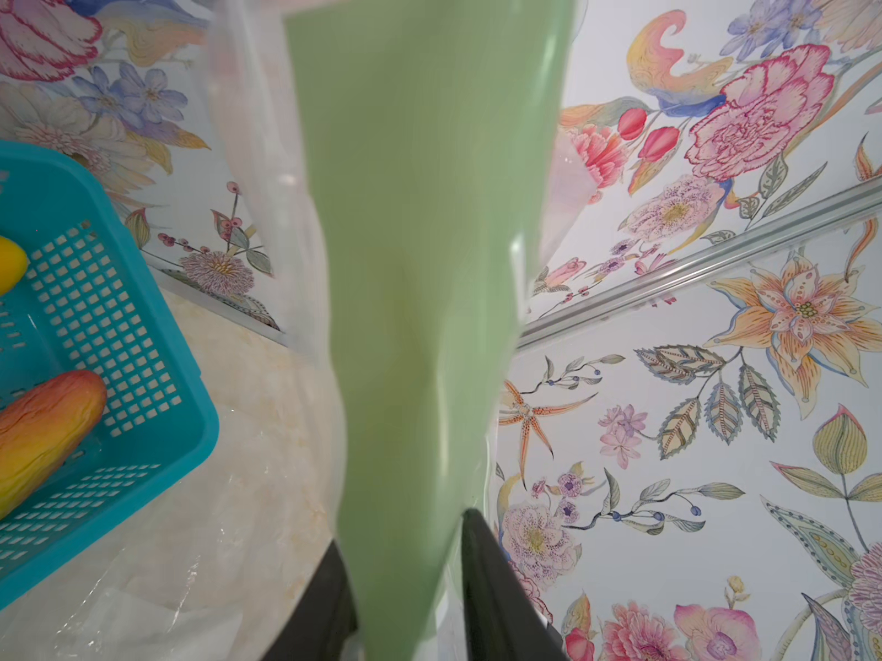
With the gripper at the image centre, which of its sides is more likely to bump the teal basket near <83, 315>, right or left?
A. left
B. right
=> A
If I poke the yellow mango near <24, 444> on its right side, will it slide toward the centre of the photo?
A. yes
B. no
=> B
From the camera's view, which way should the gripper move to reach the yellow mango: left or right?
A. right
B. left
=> B
